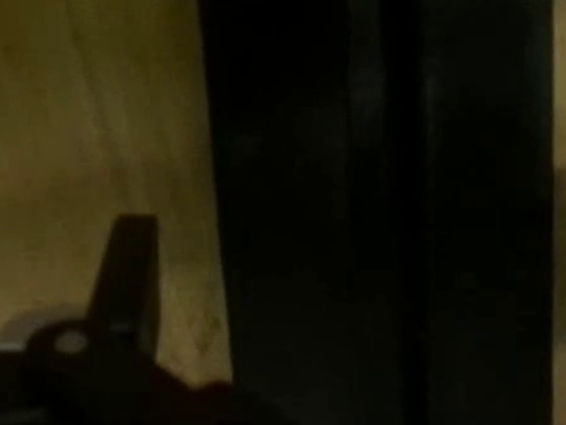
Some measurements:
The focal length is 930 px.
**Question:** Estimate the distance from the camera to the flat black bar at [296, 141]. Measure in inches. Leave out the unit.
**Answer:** 6.7

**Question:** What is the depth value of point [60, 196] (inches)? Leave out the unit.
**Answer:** 7.2

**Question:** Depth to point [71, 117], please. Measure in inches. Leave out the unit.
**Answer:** 7.0

